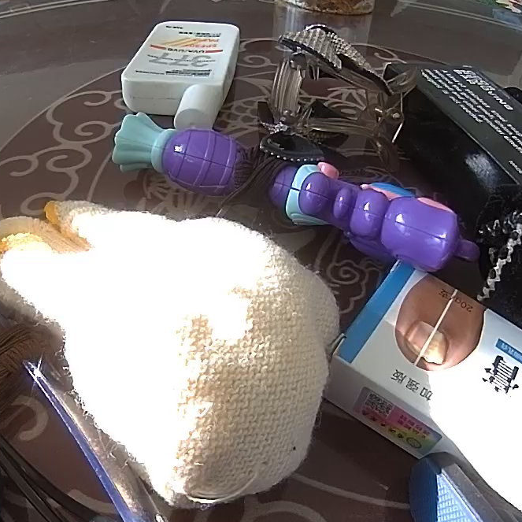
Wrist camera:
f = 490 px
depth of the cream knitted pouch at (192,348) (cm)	8.8
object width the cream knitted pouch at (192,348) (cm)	5.3
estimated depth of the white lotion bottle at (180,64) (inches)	8.1
